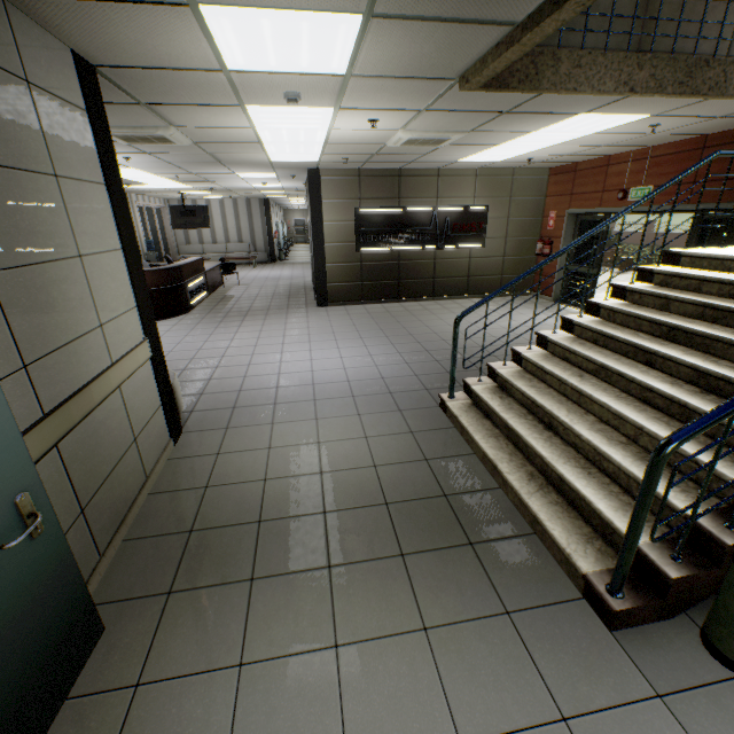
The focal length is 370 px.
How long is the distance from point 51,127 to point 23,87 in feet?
0.76

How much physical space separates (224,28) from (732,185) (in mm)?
7245

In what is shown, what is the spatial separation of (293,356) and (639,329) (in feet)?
15.7

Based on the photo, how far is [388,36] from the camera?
97.3 inches

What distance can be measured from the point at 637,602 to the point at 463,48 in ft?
12.3

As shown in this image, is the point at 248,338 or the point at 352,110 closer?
the point at 352,110

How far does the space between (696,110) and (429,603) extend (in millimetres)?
6225

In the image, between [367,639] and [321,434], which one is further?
[321,434]

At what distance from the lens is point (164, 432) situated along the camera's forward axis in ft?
11.9

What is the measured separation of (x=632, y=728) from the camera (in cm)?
165

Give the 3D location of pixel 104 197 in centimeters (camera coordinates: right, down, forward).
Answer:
(-206, -133, 288)

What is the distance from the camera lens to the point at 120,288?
3014mm

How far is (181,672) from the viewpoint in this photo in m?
1.89

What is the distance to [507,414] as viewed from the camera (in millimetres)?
3582

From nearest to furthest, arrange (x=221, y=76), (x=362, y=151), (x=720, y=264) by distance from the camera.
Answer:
(x=221, y=76), (x=720, y=264), (x=362, y=151)

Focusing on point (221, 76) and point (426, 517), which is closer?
point (426, 517)

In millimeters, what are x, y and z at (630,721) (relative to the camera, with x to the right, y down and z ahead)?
(1198, 1615, 1670)

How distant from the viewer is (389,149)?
6.52 m

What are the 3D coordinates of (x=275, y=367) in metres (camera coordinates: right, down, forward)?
(-1.45, 0.01, 5.82)

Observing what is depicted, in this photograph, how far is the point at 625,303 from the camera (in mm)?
4059

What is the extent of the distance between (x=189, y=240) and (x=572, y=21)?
19.8 m

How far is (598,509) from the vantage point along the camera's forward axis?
94.8 inches

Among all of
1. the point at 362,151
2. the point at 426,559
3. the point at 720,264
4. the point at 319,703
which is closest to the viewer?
the point at 319,703
